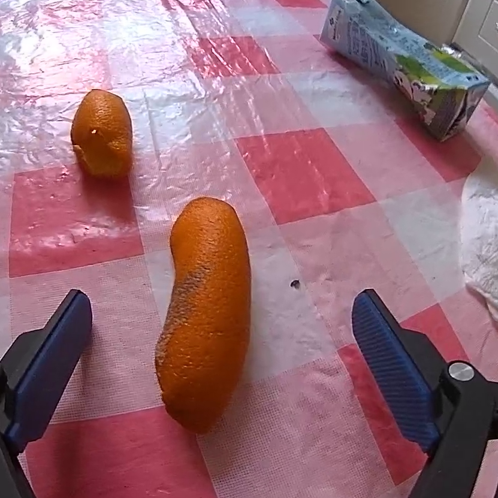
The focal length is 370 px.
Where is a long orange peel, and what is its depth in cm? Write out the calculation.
Pixel: (207, 316)
Edges: (167, 310), (250, 321)
Apparent size = sqrt((250 - 167)^2 + (321 - 310)^2) = 84 px
True size ≈ 2.4 cm
Depth = focal length * true size / apparent size = 370 * 2.4 / 84 = 10.6 cm
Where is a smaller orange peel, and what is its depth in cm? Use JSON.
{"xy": [102, 135], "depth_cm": 15.0}
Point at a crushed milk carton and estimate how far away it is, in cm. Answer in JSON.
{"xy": [405, 61], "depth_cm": 20.4}
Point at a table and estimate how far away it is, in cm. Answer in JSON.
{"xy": [42, 238], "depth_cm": 13.7}
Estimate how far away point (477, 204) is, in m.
0.174
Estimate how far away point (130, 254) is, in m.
0.137
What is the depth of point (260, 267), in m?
0.137
